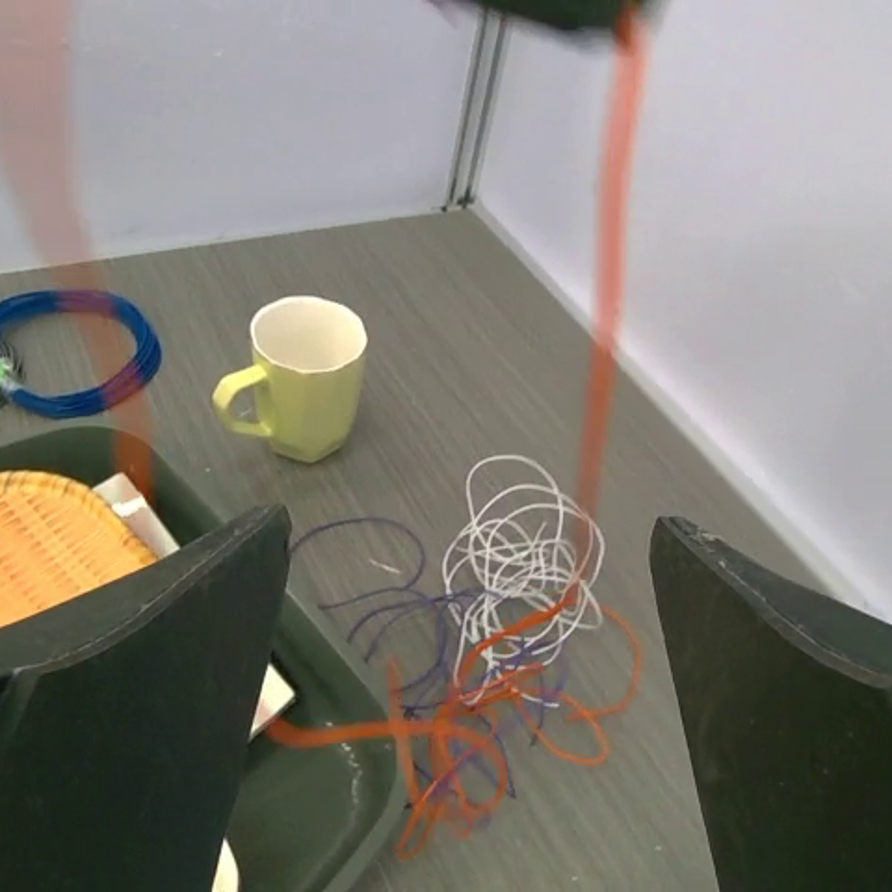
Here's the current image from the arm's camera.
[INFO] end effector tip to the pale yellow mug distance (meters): 0.44
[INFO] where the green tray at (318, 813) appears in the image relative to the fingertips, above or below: below
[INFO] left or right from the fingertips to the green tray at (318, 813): left
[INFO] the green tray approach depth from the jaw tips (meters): 0.02
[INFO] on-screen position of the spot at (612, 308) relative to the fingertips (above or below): above
